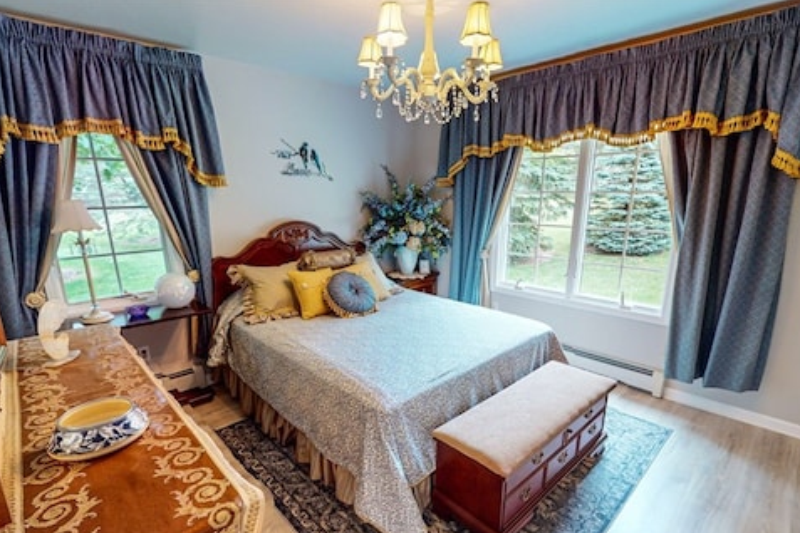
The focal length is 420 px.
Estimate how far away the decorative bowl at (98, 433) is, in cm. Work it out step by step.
Edges: (46, 450), (147, 414)
Real size ≈ 27.1 cm
Size in the image = √((147 − 46)² + (450 − 414)²) = 107 px
Distance = focal length × real size / size in the image = 420 × 27.1 / 107 = 106.4 cm
